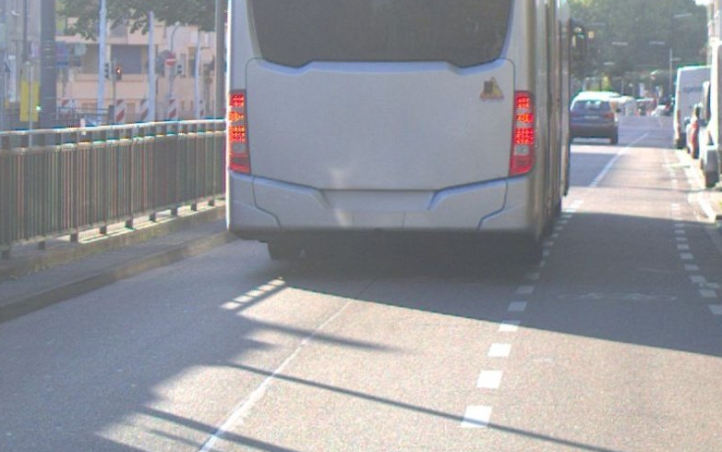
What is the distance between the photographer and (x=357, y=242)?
25.9 meters

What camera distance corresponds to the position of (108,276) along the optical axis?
23.7 meters

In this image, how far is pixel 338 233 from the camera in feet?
82.5

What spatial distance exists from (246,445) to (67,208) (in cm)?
1091

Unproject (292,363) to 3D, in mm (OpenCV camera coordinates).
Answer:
(-395, 778, 18096)

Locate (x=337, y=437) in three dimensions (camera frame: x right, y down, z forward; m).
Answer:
(-0.11, 0.94, 14.16)

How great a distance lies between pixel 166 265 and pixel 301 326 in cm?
531

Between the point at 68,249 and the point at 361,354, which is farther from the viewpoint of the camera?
the point at 68,249

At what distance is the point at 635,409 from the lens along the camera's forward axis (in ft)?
51.6

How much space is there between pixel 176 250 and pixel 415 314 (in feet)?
18.1

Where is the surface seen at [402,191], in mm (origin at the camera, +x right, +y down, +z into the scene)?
(322, -266, 25091)

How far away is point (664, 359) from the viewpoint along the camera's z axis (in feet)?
61.6

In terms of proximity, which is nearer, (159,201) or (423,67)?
(423,67)

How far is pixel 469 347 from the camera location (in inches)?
766

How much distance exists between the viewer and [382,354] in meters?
18.8

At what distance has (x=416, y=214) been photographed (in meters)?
25.1

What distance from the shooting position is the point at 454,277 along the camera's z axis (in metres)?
26.6

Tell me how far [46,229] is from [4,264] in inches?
47.0

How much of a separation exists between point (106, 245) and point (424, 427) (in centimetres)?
1129

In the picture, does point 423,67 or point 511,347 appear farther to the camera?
point 423,67

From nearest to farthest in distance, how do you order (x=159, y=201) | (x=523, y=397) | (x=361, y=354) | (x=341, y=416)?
1. (x=341, y=416)
2. (x=523, y=397)
3. (x=361, y=354)
4. (x=159, y=201)

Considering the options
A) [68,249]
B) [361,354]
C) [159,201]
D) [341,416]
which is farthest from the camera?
[159,201]

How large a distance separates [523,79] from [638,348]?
5.79m
